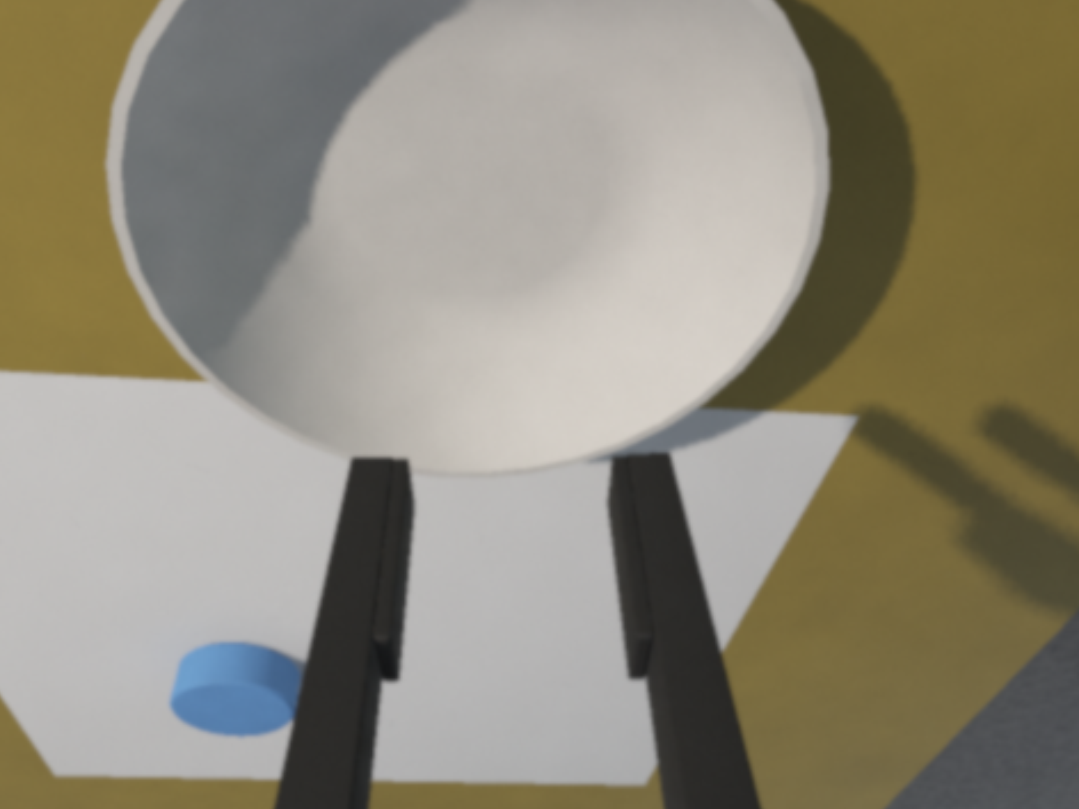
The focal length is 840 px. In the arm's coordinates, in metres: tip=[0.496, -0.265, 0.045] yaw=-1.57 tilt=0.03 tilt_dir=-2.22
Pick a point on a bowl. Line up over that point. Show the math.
Bowl: pixel (467, 165)
Spot straight below the gripper: (492, 119)
Error right in the image: about -0.007 m
Error up in the image: about -0.013 m
Image right, in the arm's axes = (cos(yaw), sin(yaw)) = (cos(-1.57), sin(-1.57)) = (0.001, -1.000)
Image up, in the arm's axes = (-sin(yaw), cos(yaw)) = (1.000, 0.001)
Move = error right * image right + error up * image up = -0.007 * (0.001, -1.000) + (-0.013) * (1.000, 0.001) = (-0.013, 0.007) m
New position = tip + move = (0.496, -0.265) + (-0.013, 0.007) = (0.483, -0.258) m
Distance to move = sqrt((-0.013)^2 + 0.007^2) = 0.015 m
Lined up before the move (within 0.02 m)? 0.015 < 0.02, so yes
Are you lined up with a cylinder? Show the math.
Cylinder: pixel (236, 689)
Spot straight below the gripper: (492, 119)
Error right in the image: about -0.124 m
Error up in the image: about -0.267 m
Image right, in the arm's axes = (cos(yaw), sin(yaw)) = (cos(-1.57), sin(-1.57)) = (0.001, -1.000)
Image up, in the arm's axes = (-sin(yaw), cos(yaw)) = (1.000, 0.001)
Move = error right * image right + error up * image up = -0.124 * (0.001, -1.000) + (-0.267) * (1.000, 0.001) = (-0.267, 0.124) m
New position = tip + move = (0.496, -0.265) + (-0.267, 0.124) = (0.229, -0.141) m
Distance to move = sqrt((-0.267)^2 + 0.124^2) = 0.294 m
Lined up (within 0.02 m)? 0.294 >= 0.02, so no
